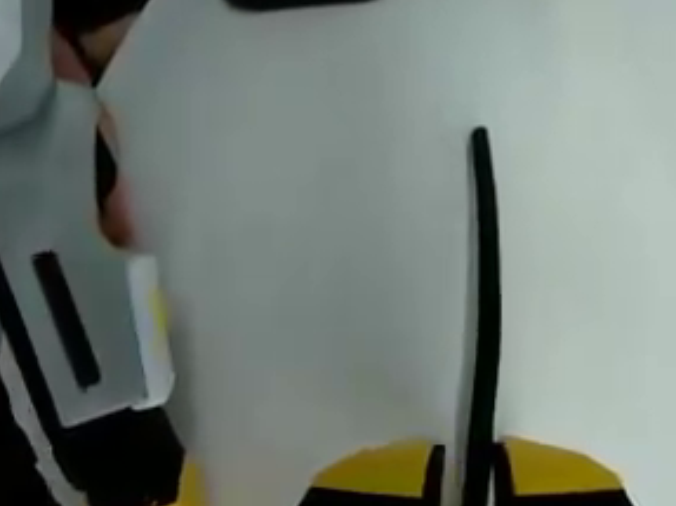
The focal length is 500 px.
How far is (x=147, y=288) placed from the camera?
9.4 centimetres

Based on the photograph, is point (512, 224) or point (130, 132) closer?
point (512, 224)

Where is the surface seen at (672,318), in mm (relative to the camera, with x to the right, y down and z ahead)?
(100, 23, 126)

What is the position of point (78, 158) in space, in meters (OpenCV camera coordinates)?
(-0.051, -0.016, 0.085)

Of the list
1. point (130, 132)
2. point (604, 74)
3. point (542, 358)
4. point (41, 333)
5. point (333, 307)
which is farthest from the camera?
point (130, 132)

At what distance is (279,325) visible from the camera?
0.499 ft

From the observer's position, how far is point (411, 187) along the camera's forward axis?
0.544ft

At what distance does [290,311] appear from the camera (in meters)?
0.15

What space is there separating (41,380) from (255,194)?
11.0cm

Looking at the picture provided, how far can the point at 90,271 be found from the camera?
0.09 meters

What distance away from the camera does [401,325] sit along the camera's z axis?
144 mm

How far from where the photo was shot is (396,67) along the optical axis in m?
0.19

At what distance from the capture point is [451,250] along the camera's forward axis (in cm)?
15.2

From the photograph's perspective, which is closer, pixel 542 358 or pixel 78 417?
pixel 78 417

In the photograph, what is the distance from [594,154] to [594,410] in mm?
92

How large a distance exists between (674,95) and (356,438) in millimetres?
179

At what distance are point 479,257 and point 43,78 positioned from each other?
4.99 inches

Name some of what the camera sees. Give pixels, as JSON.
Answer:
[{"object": "black cable", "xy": [488, 300]}]
